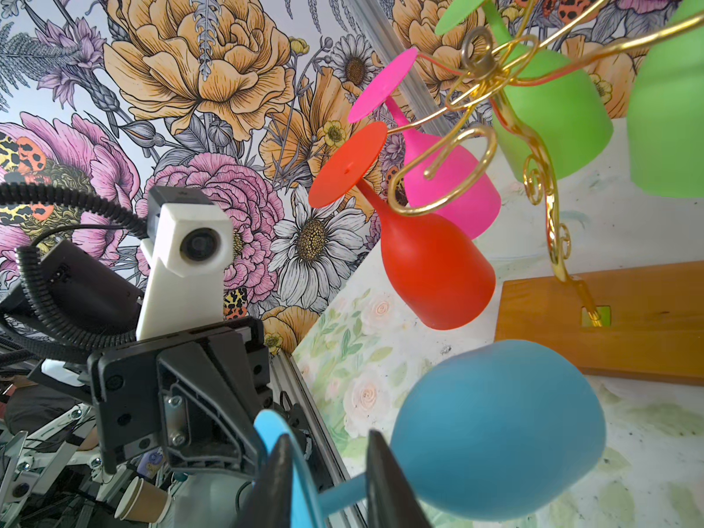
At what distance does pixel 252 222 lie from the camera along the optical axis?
709 millimetres

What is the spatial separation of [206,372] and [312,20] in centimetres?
76.4

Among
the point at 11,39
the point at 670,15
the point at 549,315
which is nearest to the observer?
the point at 549,315

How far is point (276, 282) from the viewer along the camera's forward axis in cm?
77.0

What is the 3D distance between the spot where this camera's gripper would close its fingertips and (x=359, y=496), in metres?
0.022

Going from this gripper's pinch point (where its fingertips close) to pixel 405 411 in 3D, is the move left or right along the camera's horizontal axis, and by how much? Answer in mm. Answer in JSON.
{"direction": "right", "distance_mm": 32}

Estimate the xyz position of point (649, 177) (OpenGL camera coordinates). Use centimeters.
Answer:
(22.0, 5.9, -24.3)

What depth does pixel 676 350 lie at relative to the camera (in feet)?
0.990

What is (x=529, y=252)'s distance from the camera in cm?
48.9

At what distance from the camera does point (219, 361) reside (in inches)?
6.05

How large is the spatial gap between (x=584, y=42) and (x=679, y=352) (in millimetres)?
458

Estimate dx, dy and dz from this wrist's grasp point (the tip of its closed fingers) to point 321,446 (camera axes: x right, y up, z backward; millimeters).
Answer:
(-49, -259, -432)

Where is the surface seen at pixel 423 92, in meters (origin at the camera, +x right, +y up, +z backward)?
(0.180, 0.412, -0.805)

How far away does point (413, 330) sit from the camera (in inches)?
21.50

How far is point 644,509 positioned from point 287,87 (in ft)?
2.659

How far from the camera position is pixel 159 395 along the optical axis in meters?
0.150

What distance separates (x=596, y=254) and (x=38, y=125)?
92.3cm

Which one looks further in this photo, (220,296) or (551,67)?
(551,67)

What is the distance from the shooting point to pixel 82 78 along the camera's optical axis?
0.517 m

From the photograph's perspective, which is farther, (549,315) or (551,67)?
(549,315)

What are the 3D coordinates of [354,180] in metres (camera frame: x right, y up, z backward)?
(0.000, 0.052, -0.204)

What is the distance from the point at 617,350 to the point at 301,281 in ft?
2.071

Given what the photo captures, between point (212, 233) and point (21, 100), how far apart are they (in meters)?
0.654

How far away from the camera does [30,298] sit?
161 millimetres

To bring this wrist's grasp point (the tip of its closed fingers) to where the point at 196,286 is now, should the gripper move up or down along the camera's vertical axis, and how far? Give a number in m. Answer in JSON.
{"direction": "up", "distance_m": 0.042}

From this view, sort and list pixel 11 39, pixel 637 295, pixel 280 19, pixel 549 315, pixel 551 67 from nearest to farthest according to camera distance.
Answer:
1. pixel 551 67
2. pixel 637 295
3. pixel 549 315
4. pixel 11 39
5. pixel 280 19

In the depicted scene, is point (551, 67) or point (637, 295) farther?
point (637, 295)
